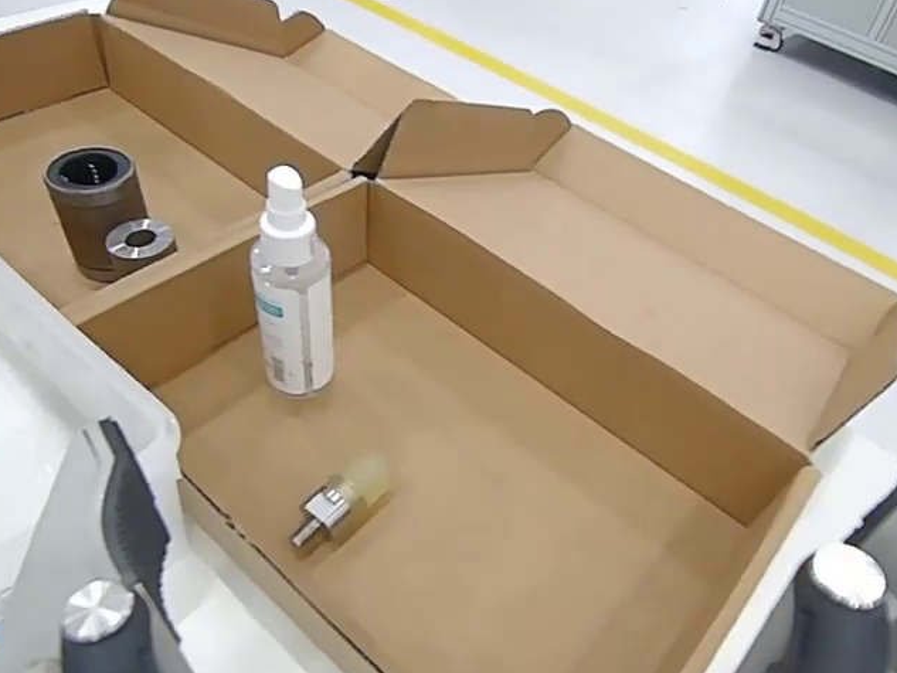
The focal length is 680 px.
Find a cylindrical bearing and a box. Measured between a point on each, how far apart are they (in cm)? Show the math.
Cylindrical bearing: at (94, 187), depth: about 38.7 cm
Box: at (598, 374), depth: about 39.9 cm
Gap in the image plane: about 31.2 cm
Depth gap = 39.9 - 38.7 = 1.2 cm
Distance = sqrt(gap in the image plane^2 + depth gap^2) = sqrt(31.2^2 + 1.2^2) = 31.2 cm
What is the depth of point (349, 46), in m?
0.71
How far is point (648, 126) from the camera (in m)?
1.92
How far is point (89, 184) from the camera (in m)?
0.41
